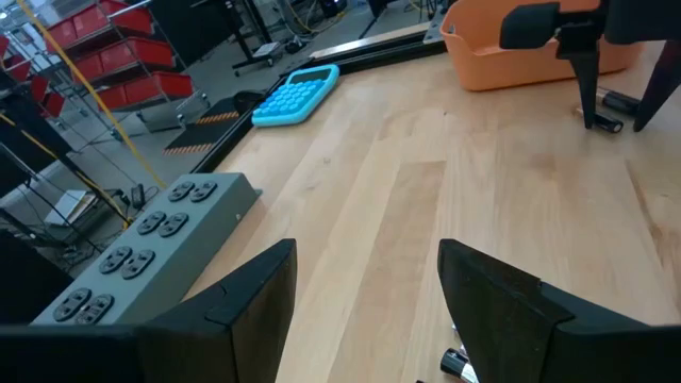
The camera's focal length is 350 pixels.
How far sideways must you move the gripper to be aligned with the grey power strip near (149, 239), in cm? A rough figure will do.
It's 21 cm left.
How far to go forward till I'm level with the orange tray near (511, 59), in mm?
313 mm along the approach axis.
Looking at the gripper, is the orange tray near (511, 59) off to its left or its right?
Right for the orange tray near (511, 59).
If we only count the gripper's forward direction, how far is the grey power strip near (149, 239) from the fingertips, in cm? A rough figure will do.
The grey power strip near (149, 239): 22 cm.
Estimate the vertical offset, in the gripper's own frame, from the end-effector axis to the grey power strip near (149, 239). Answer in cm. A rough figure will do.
Go 11 cm down.
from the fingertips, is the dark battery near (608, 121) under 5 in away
no
